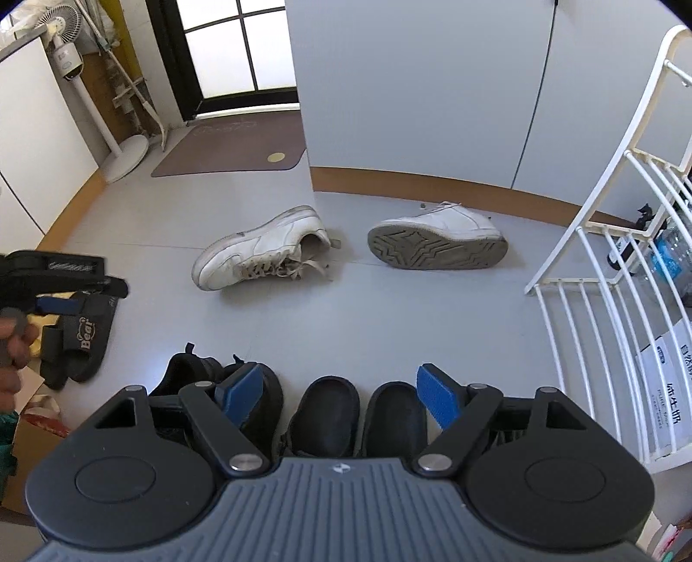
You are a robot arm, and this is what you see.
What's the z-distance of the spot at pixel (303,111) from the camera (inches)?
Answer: The camera is 23.7 in from the spot at pixel (303,111).
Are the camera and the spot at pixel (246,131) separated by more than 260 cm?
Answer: nope
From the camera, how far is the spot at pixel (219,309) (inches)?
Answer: It's about 25.4 in away.
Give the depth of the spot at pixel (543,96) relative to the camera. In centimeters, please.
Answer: Close to 43.1 cm.
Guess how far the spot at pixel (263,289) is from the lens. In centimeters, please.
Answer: Around 66.4 cm.
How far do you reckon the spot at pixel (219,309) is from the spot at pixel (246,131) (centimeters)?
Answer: About 77.6 cm apart.
